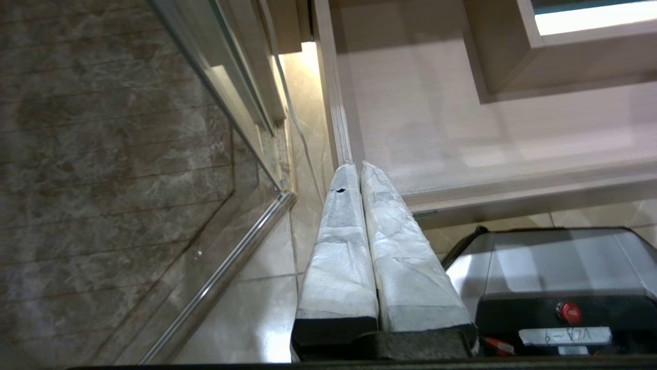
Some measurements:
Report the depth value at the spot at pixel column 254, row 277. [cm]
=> Around 63.0cm.
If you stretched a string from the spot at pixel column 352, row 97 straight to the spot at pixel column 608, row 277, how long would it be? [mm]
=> Roughly 416mm in a straight line.
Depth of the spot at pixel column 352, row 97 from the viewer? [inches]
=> Maybe 19.1in.
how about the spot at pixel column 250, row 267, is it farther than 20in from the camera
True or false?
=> true
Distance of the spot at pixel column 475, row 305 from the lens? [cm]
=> The camera is 41.6cm from the spot at pixel column 475, row 305.
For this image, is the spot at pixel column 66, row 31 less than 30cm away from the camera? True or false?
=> false
